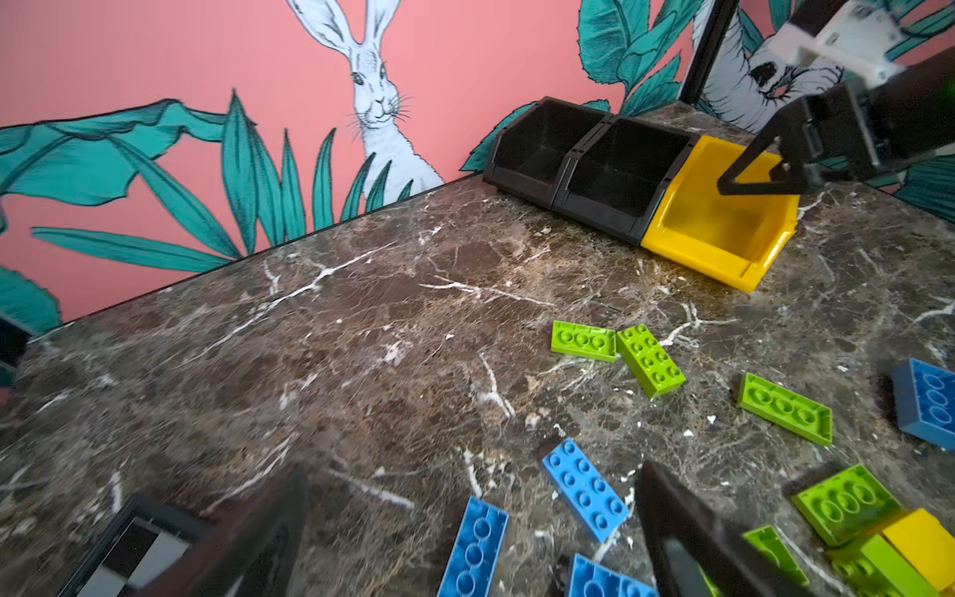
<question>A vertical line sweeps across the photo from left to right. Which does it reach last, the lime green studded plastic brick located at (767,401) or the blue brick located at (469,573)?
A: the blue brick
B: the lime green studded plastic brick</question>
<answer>B</answer>
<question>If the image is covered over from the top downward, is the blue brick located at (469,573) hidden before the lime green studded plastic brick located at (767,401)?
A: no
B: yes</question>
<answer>A</answer>
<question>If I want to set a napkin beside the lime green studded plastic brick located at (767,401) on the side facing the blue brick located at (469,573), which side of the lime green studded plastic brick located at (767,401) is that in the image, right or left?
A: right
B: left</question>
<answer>B</answer>
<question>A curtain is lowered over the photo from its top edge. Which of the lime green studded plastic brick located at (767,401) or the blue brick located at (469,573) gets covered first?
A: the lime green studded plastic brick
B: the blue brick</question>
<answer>A</answer>
